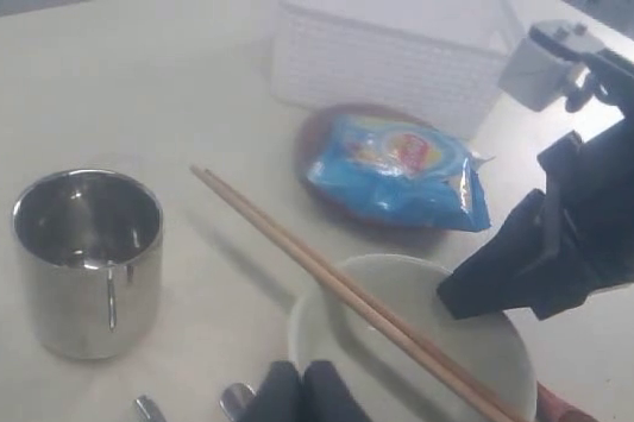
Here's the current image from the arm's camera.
<question>What's the z-distance of the brown plate near (314,140) from the camera?</question>
<answer>47.1 cm</answer>
<question>What's the z-distance of the blue snack bag near (397,167) from the camera?</question>
<answer>42.9 cm</answer>
<question>What's the z-distance of the white basket near (385,54) from the camera?</question>
<answer>50.7 cm</answer>
<question>In the real world, how wide is the blue snack bag near (397,167)?</question>
<answer>12.6 cm</answer>
